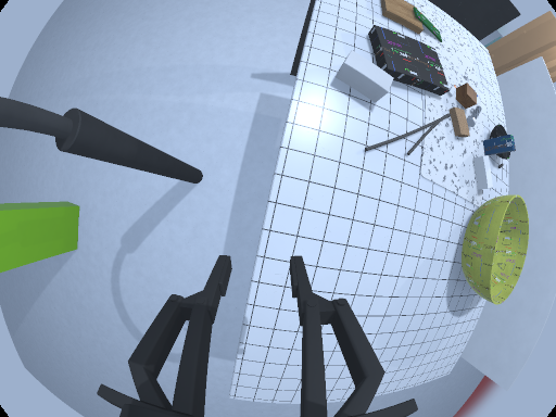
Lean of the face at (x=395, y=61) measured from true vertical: 90 deg
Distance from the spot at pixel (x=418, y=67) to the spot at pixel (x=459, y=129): 158 mm
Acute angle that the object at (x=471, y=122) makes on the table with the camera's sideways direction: 40 deg
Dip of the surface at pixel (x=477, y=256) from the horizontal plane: 81 deg
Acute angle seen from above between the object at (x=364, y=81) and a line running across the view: 28 deg
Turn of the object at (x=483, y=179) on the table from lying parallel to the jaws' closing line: 77 deg
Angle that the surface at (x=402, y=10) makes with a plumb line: 89 deg
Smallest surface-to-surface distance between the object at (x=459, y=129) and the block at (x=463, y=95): 33 mm
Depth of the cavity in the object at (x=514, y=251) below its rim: 99 mm
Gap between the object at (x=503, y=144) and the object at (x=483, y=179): 42 mm
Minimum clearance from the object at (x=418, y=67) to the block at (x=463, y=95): 64 mm
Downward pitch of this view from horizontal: 85 deg
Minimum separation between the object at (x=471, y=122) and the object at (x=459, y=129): 22 mm
